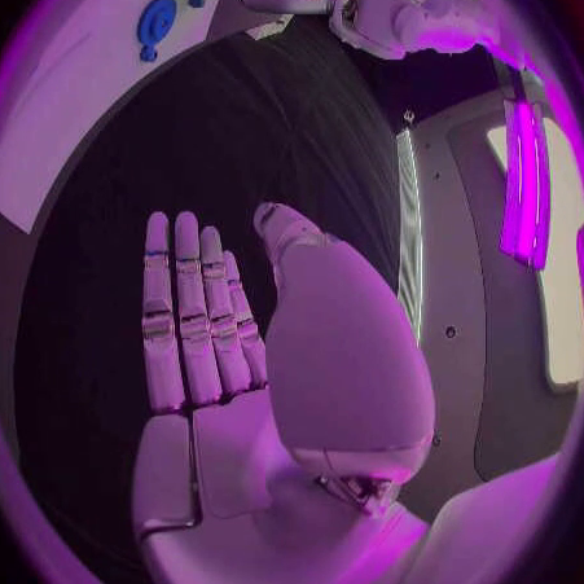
Range to point (394, 148) (metres)? A rough figure will do.

1.62 m

how far away is point (225, 140) from point (258, 135)
(in metres) A rough figure will do.

0.16 m

camera to point (370, 149) distance pls
(in metres) A rough figure will do.

1.21 m

what is distance of point (258, 135) to the camera
(in metres) A rough figure will do.

0.62 m

Next: point (225, 140) or point (273, 166), which is closer to the camera?

Point (225, 140)

